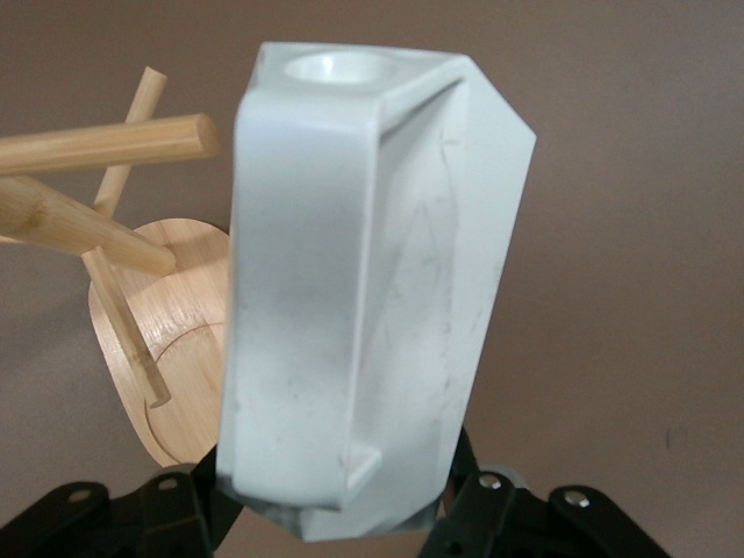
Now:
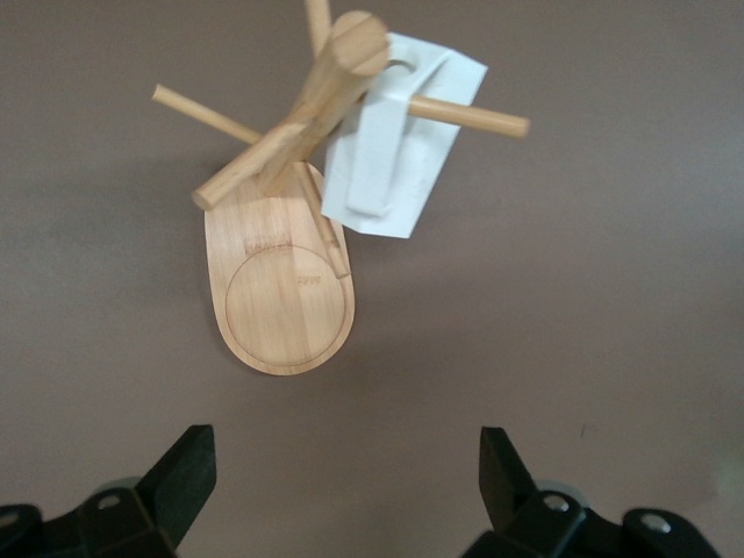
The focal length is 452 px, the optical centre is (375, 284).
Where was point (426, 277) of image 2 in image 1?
hidden
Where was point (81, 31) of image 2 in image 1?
out of view
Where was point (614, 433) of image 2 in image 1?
[708, 428]
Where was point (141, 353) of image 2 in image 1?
hidden
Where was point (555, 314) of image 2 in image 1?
[577, 302]
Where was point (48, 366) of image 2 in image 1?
out of view
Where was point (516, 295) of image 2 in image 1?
[517, 295]
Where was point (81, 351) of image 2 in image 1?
out of view
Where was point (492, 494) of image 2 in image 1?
on the gripper
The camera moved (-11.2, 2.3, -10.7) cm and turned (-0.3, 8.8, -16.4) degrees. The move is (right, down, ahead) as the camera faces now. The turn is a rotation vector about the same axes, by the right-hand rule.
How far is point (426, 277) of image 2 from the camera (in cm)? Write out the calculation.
Same point in image 1: hidden, so can't triangulate
Depth by eye ~ 51.0 cm
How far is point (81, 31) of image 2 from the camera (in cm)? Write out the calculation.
Same point in image 1: out of view, so can't triangulate
Depth by eye ~ 39.3 cm
